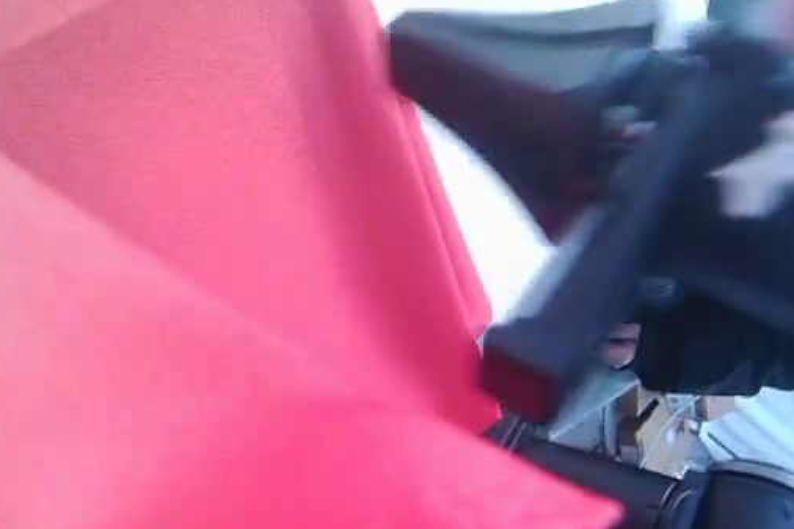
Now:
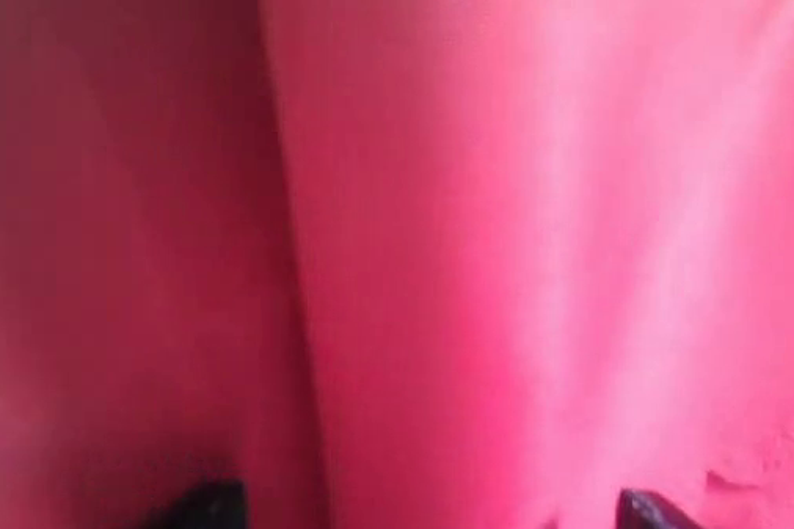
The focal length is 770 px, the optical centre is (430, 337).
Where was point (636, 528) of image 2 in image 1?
on the gripper
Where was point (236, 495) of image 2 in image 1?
on the gripper
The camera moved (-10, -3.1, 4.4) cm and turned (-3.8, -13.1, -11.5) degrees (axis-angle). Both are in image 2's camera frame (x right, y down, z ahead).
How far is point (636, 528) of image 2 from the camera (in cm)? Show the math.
Same point in image 1: it moves with the camera, so can't triangulate
Estimated depth ≈ 10.8 cm
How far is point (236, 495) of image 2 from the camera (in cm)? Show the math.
Same point in image 1: it moves with the camera, so can't triangulate
Estimated depth ≈ 11.1 cm
